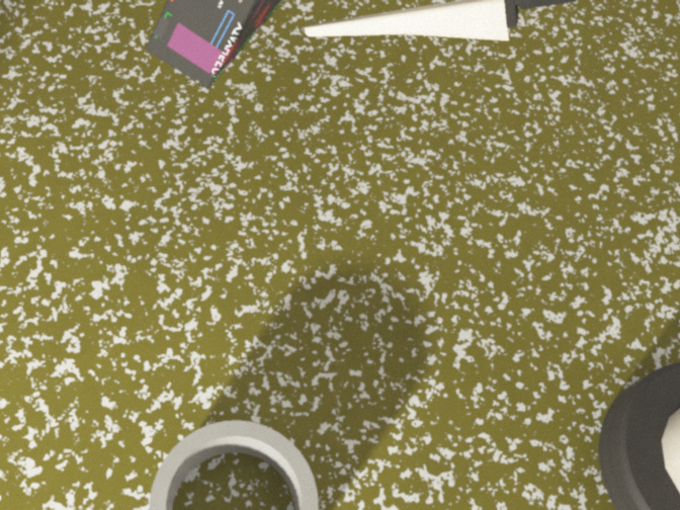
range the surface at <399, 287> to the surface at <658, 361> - 18.8 cm
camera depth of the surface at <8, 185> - 55.7 cm
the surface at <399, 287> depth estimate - 56.3 cm
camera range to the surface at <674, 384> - 52.1 cm
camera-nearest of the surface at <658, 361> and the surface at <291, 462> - the surface at <291, 462>
